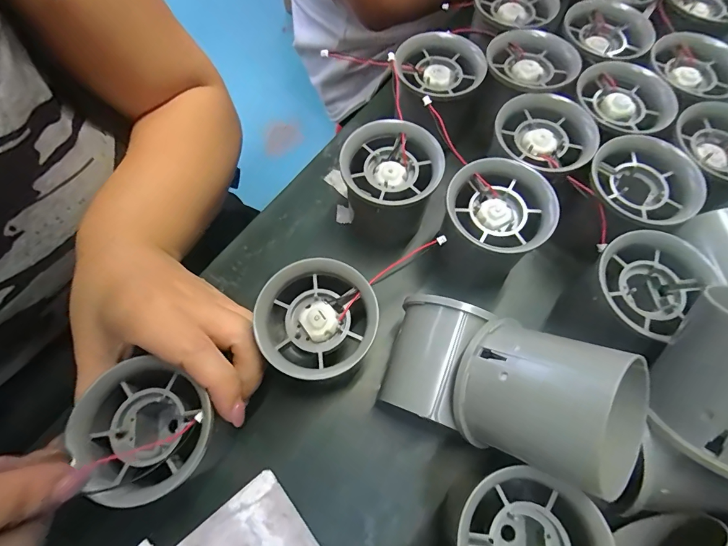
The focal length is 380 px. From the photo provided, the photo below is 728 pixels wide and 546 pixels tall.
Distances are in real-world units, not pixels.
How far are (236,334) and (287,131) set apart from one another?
138.8cm

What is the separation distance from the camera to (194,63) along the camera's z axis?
245 mm

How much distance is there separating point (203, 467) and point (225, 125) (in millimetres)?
219

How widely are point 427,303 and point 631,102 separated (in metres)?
0.180

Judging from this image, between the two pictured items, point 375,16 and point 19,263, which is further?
point 375,16

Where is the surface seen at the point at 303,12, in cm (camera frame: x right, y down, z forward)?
(-7.8, -33.2, 48.5)

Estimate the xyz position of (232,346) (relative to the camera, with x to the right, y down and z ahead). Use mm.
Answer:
(-60, 33, 173)

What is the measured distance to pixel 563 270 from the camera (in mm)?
246

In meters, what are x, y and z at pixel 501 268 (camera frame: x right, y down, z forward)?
(0.085, -0.003, 0.236)

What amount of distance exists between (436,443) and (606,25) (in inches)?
11.52

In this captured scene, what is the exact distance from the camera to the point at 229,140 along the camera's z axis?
0.274 meters

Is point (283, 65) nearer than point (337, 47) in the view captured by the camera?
No

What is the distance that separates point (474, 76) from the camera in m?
0.238

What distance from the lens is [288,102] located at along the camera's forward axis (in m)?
1.393

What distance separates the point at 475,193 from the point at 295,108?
1338 millimetres

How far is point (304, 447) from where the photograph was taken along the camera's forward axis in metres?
0.206

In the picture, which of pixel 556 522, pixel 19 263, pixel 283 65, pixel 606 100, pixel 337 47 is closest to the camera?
pixel 556 522

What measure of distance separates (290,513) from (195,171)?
0.682 feet

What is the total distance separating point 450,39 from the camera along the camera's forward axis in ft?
0.803

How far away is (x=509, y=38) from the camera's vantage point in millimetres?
251

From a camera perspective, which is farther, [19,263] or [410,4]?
[410,4]

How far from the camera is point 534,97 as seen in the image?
22.4cm

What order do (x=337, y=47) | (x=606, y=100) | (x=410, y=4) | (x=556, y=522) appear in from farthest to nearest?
1. (x=337, y=47)
2. (x=410, y=4)
3. (x=606, y=100)
4. (x=556, y=522)
